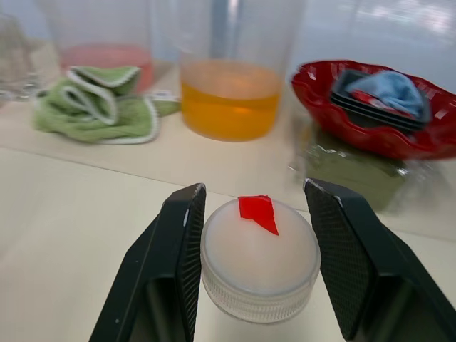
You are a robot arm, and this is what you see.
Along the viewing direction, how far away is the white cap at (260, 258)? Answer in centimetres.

Approximately 8 cm.

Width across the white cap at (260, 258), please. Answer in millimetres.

roughly 32 mm

